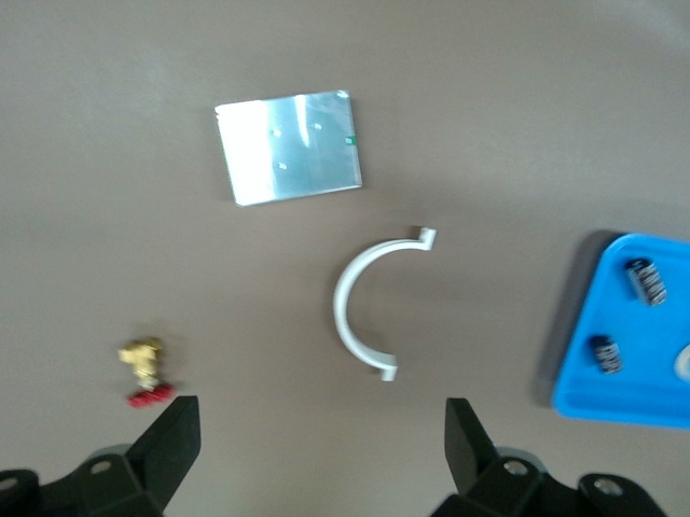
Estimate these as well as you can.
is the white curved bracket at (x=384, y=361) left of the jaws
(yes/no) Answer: no
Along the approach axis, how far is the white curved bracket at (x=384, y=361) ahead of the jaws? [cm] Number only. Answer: 35.3
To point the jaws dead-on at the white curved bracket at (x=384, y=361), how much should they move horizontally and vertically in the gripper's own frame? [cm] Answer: 5.5 right; 9.2 down
